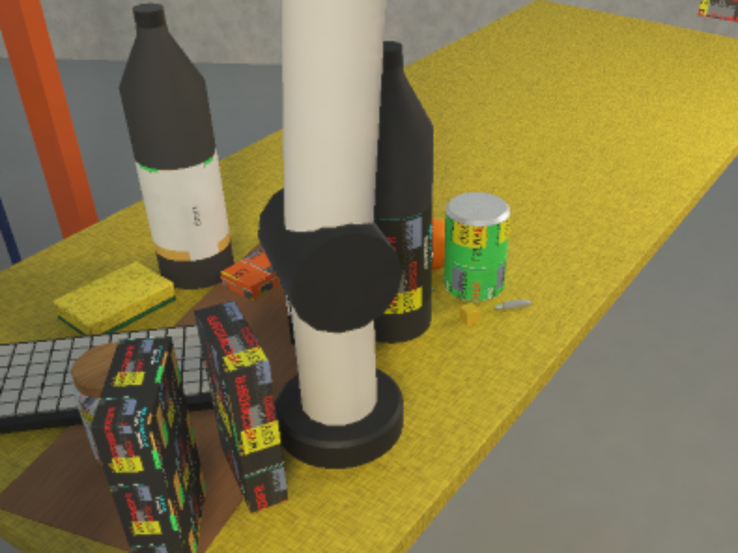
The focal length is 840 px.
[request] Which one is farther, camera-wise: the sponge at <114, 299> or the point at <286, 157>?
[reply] The sponge at <114, 299>.
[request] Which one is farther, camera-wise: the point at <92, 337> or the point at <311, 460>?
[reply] The point at <92, 337>.
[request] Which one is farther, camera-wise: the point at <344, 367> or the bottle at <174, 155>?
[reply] The bottle at <174, 155>.
